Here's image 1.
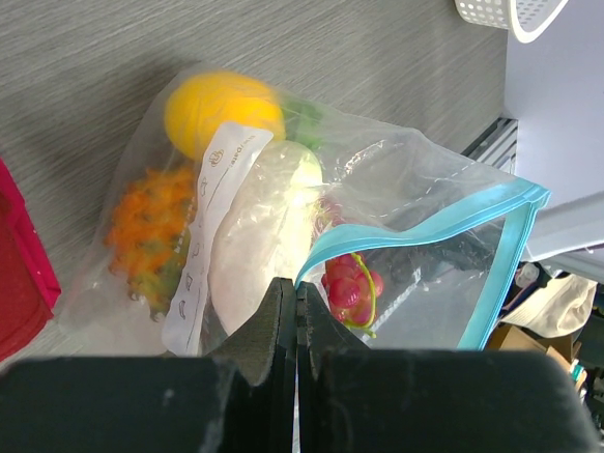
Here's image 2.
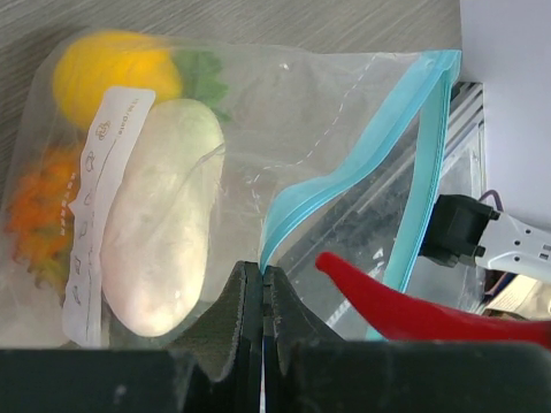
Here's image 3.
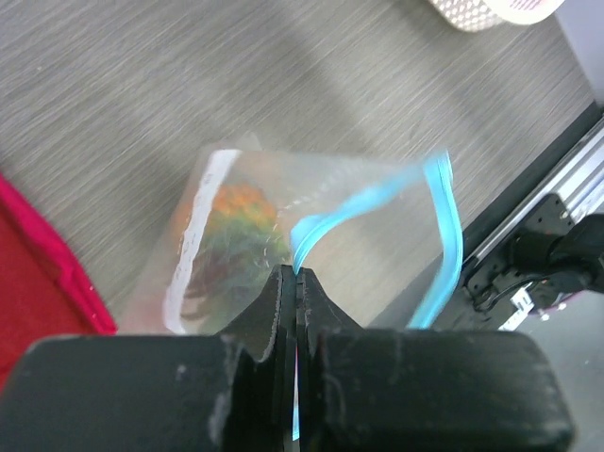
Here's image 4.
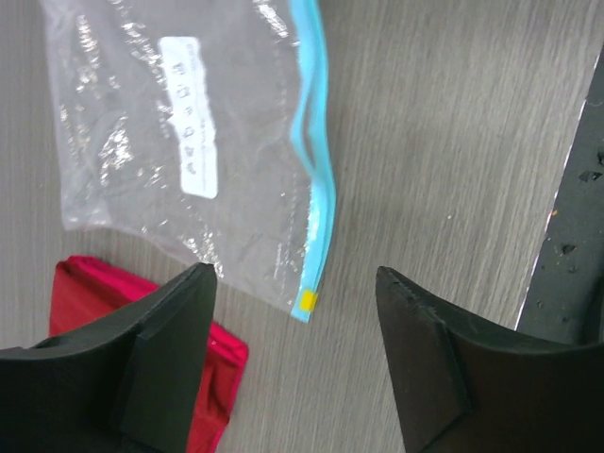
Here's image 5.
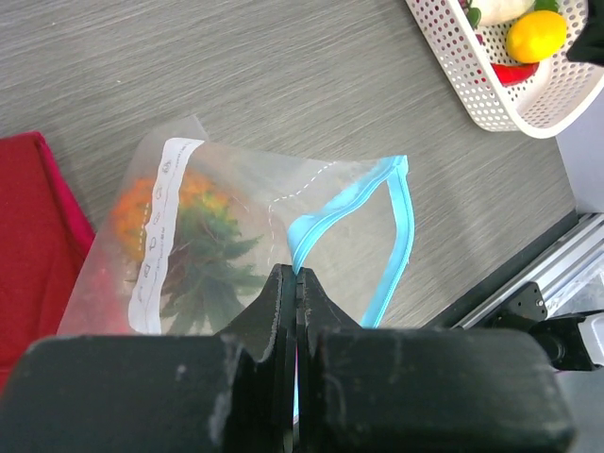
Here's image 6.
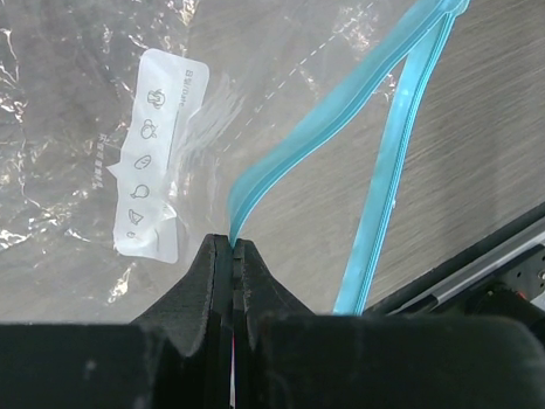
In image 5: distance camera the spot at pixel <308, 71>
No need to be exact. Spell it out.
Four hundred forty-seven millimetres
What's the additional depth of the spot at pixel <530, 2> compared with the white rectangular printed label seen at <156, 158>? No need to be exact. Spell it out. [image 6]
One hundred three millimetres
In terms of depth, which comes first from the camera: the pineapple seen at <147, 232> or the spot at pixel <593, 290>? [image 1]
The pineapple seen at <147, 232>
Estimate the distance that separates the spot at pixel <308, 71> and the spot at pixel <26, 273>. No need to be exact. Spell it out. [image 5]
Three hundred sixty millimetres
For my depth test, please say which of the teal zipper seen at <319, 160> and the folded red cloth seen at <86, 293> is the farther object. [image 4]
The folded red cloth
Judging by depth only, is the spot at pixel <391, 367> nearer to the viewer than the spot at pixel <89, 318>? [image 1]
Yes
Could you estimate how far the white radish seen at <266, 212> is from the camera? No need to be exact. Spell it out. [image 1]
Two hundred sixteen millimetres
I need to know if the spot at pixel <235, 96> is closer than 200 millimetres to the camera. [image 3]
No
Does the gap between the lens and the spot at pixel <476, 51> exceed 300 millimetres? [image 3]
Yes
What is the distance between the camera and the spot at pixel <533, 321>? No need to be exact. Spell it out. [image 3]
Five hundred thirty-nine millimetres
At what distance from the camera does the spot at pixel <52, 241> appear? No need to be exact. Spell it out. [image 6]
Two hundred seventy-six millimetres
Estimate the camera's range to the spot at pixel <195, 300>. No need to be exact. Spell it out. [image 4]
One hundred nineteen millimetres
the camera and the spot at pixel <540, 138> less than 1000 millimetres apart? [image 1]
Yes
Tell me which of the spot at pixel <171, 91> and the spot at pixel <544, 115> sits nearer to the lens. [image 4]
The spot at pixel <544, 115>
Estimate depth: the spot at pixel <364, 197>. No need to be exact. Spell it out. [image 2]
Six hundred four millimetres
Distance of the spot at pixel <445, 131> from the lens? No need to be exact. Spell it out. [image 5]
Five hundred twenty-five millimetres
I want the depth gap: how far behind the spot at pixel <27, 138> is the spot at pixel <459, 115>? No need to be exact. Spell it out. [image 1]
Three hundred fifty-nine millimetres
